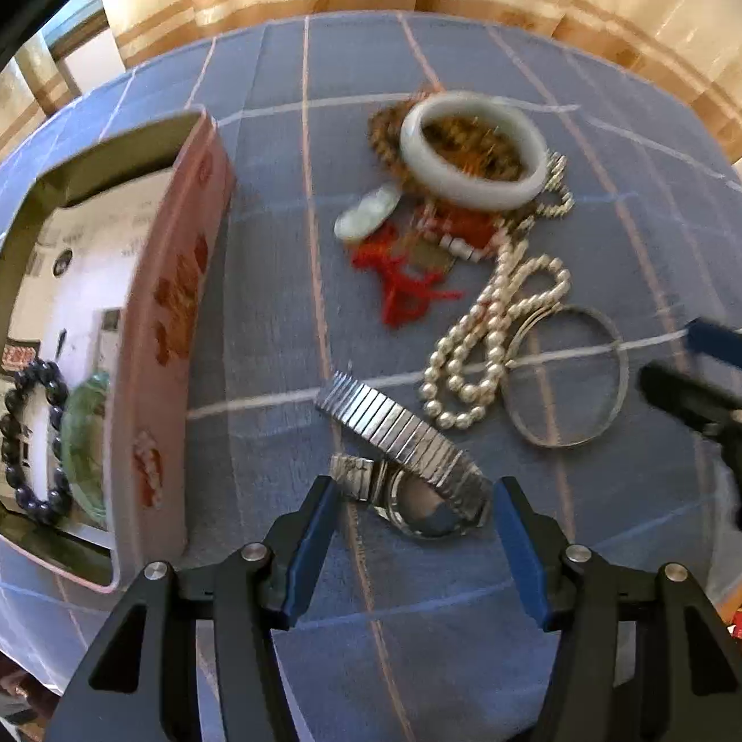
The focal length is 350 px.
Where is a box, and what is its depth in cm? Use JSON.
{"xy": [152, 287], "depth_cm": 9.2}
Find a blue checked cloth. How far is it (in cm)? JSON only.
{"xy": [411, 642], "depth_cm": 12.0}
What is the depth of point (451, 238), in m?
0.148
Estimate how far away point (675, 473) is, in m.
0.150
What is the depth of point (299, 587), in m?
0.071
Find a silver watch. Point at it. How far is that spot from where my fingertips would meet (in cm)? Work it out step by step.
Where the fingertips would meet: pixel (413, 484), depth ~ 13.1 cm
Silver watch: pixel (361, 408), depth ~ 12.2 cm
Forward = object depth - fingertip depth = 12.2 - 13.1 = -0.9 cm
Right of the fingertips ~ -1.8 cm
Down from the fingertips ~ -2.9 cm
Straight-line distance = sqrt(forward**2 + right**2 + down**2) = sqrt((-0.9)**2 + (-1.8)**2 + (-2.9)**2) = 3.5 cm
